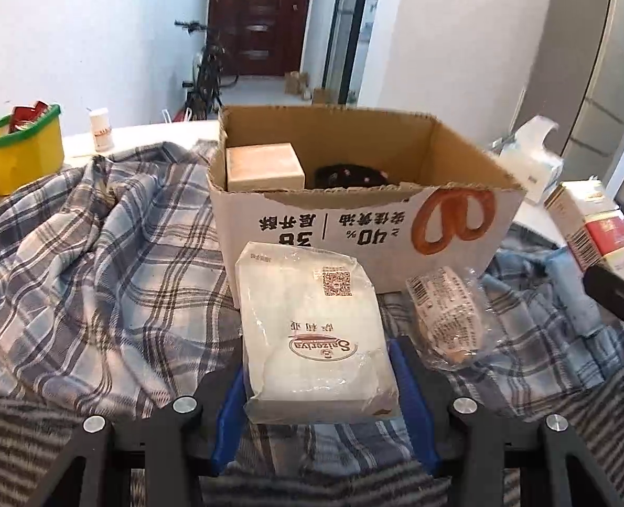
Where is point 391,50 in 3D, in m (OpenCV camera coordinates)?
(0.374, -0.988, 1.308)

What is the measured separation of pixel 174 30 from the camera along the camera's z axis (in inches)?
71.69

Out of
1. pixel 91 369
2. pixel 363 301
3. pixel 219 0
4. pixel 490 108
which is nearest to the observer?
pixel 363 301

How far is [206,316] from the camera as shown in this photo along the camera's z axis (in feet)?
0.68

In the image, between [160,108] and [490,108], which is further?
[160,108]

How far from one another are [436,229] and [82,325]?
248mm

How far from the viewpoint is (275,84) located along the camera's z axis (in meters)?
3.46

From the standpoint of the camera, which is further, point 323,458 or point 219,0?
point 219,0

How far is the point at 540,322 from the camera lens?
0.705 ft

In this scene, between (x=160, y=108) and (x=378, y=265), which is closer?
(x=378, y=265)

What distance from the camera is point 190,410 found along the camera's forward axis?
2.81 inches

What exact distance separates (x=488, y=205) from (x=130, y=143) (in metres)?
0.46

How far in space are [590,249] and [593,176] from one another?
202.3cm

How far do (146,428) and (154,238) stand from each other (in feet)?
0.73

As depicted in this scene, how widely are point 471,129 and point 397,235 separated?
1.86 meters

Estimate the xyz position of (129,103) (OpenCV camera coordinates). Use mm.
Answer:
(-904, -738, 1278)

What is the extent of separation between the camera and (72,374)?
15.3 cm

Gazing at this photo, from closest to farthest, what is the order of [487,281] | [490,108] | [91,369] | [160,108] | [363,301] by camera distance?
[363,301] → [91,369] → [487,281] → [490,108] → [160,108]

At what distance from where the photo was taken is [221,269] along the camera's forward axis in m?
0.24

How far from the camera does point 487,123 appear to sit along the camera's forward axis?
163.1cm

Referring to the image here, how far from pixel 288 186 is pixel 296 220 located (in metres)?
0.05

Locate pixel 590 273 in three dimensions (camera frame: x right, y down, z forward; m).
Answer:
(0.151, 0.010, 0.127)

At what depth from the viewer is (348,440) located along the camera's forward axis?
0.15m
